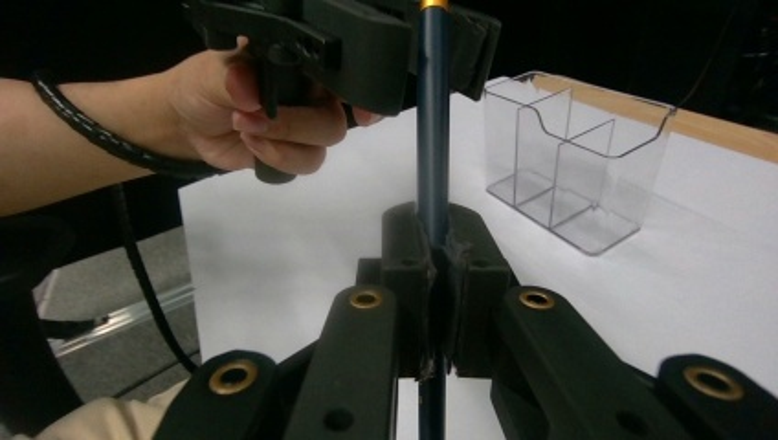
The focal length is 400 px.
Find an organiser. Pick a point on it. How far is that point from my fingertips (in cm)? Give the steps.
Where the fingertips would meet: pixel (419, 242), depth ≈ 11.2 cm
Organiser: pixel (547, 142), depth ≈ 29.0 cm
Forward = object depth - fingertip depth = 29.0 - 11.2 = 17.8 cm
Right of the fingertips ≈ 10.7 cm
Down from the fingertips ≈ -6.3 cm
Straight-line distance = sqrt(forward^2 + right^2 + down^2) = sqrt(17.8^2 + 10.7^2 + (-6.3)^2) = 21.7 cm
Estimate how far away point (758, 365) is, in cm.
22.0
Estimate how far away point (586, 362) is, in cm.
5.6
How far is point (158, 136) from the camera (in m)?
0.25
